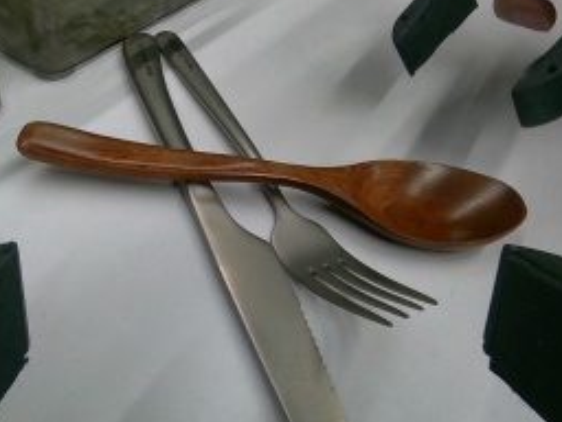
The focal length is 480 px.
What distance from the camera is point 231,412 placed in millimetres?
129

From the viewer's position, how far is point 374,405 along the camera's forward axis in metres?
0.139

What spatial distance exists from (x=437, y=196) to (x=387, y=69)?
0.111 m

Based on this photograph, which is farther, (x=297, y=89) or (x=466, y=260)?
(x=297, y=89)

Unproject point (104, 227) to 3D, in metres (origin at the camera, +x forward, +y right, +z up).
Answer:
(0.161, -0.062, -0.006)

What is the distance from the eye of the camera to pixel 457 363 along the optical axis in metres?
0.155

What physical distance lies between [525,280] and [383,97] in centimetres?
18.9

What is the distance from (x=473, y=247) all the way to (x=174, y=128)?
122 millimetres

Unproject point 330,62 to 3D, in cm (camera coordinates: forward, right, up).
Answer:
(26.5, 2.5, 7.9)

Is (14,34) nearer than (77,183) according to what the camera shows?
No

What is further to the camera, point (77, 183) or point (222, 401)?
point (77, 183)

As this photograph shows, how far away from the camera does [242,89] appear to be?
0.233 metres

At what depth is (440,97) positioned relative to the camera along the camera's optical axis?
0.855 ft

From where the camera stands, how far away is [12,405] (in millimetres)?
116

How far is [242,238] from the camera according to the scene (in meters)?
0.165

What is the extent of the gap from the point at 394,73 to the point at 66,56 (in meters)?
0.168

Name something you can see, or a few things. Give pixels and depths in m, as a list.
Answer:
- knife [264, 295]: 0.152 m
- spoon [416, 198]: 0.184 m

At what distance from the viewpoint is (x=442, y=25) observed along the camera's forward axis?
0.215m
